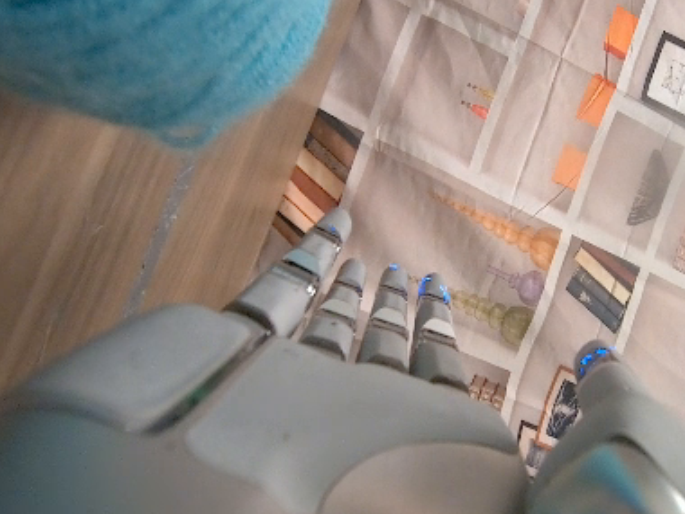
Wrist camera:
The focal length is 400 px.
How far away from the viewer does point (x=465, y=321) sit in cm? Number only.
54.5
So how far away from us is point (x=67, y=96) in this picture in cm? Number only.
10.0
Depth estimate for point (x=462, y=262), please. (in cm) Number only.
54.1
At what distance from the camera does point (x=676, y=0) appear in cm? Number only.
49.4
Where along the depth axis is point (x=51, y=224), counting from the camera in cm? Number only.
21.2
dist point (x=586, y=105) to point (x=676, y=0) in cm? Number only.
19.7
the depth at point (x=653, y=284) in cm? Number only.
51.2
